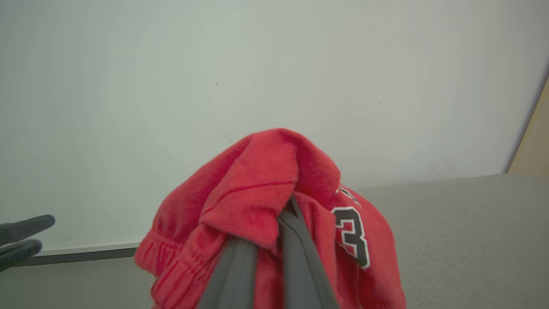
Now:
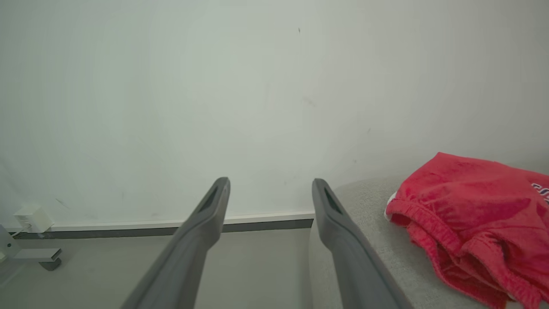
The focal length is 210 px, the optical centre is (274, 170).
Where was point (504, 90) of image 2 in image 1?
[364, 142]
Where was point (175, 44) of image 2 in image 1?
[109, 85]
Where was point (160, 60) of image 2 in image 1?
[92, 96]
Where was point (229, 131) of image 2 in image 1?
[156, 162]
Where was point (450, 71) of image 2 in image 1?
[328, 128]
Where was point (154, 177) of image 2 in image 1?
[72, 202]
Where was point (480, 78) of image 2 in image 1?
[348, 134]
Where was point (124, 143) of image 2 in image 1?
[42, 167]
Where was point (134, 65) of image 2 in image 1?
[65, 97]
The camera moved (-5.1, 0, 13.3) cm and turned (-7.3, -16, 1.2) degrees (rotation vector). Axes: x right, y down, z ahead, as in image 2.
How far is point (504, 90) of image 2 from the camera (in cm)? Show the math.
Same point in image 1: (364, 142)
Lens distortion: too large to triangulate
Depth by eye ≈ 48.3 cm
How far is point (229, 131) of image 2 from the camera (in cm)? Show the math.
Same point in image 1: (156, 162)
Lens distortion: small
Without the rotation = (156, 162) rotated by (7.3, 16, -1.2) degrees = (223, 139)
Parallax in y = 139 - 131 = 8 px, too small to triangulate
Depth by eye ≈ 57.4 cm
